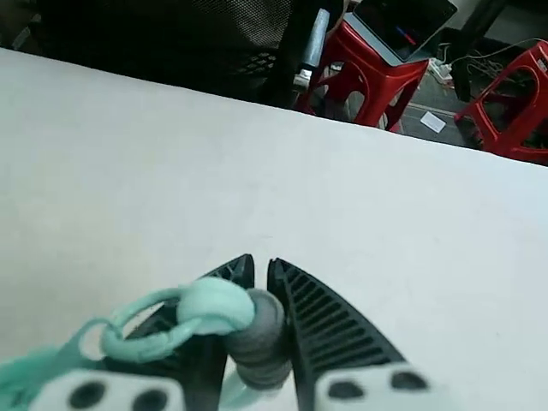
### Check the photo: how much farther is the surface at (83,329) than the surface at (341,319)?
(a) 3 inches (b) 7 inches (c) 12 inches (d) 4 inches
b

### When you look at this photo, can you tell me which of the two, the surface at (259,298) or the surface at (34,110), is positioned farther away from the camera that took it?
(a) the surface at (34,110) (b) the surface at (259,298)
a

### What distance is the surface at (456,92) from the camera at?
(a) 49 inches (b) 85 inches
b

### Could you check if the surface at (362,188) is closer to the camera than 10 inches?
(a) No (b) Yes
a

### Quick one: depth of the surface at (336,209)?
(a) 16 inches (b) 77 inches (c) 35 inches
a

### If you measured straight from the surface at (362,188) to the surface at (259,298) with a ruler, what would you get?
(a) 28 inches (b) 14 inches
b

